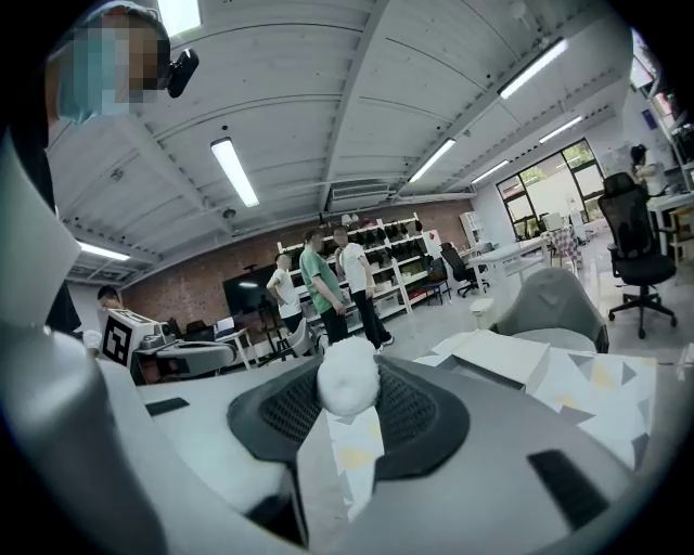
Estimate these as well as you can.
farther object (pixel (323, 124) | pixel (471, 270)): Pixel (471, 270).
measured distance pixel (471, 270) to pixel (214, 193): 15.6 ft.
pixel (220, 172) z-depth: 5.5 ft.
pixel (282, 245) depth estimate: 10.8 ft.
pixel (214, 193) camera depth: 6.4 ft.
pixel (215, 282) distance from lens: 9.3 ft.
camera-to-pixel (321, 158) distance: 7.3 ft.
true distance pixel (220, 172) to pixel (323, 124): 5.0 ft.
